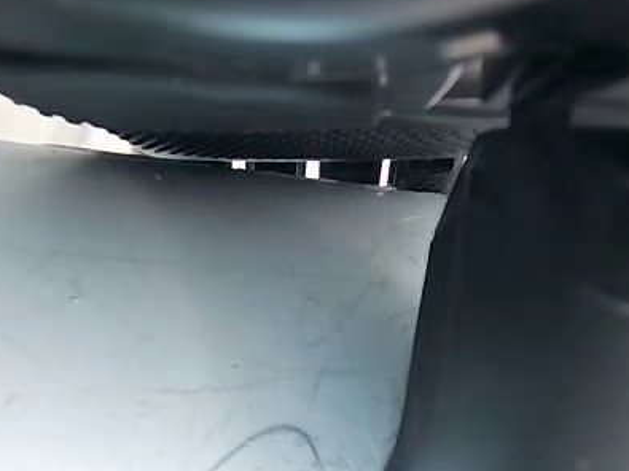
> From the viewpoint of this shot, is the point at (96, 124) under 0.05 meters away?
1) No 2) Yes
1) No
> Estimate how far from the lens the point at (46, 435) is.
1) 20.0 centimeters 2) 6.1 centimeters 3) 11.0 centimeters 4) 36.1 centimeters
2) 6.1 centimeters
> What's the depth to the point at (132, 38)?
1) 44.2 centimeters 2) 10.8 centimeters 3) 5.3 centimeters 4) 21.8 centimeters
3) 5.3 centimeters
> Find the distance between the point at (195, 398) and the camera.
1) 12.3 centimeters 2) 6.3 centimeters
2) 6.3 centimeters
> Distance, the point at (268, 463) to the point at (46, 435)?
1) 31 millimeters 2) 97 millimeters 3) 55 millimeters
1) 31 millimeters
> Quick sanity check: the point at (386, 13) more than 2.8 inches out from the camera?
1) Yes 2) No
2) No
